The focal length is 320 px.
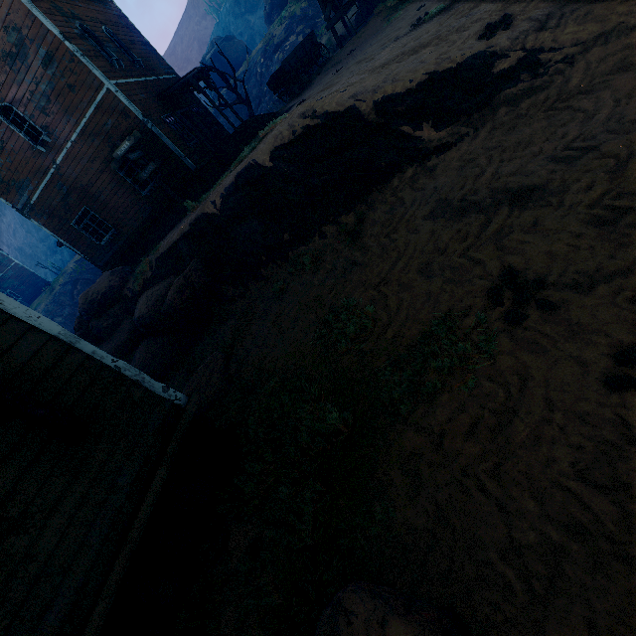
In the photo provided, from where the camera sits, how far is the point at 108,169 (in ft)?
46.2

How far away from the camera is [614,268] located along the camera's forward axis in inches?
113

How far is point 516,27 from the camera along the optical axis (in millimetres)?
6164

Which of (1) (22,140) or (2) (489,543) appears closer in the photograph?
(2) (489,543)

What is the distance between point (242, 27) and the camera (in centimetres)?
5478

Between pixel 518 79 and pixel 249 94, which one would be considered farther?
pixel 249 94

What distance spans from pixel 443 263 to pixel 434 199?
1.90 meters

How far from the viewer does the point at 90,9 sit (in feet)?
46.3

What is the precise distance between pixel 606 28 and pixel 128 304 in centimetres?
1456

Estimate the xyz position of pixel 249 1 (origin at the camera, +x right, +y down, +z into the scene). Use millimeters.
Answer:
(-11205, -52098, 52344)

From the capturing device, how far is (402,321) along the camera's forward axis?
4.31m

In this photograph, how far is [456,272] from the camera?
422cm

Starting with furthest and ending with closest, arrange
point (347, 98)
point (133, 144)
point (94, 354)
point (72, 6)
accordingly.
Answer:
point (72, 6), point (133, 144), point (347, 98), point (94, 354)

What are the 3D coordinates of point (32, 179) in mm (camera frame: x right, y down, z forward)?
(-12859, -6239, 14312)

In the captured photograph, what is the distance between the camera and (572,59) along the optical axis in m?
5.21

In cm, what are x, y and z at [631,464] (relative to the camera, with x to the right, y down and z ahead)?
(203, 95, 206)

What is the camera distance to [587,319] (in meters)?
2.78

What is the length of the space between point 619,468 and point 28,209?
21.4m

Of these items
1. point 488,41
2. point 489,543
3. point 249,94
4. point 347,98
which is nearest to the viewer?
point 489,543

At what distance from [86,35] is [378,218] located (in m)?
15.3

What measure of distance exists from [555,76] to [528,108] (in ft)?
1.93

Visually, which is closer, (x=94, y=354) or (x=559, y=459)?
(x=559, y=459)

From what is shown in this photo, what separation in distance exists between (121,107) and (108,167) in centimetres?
262
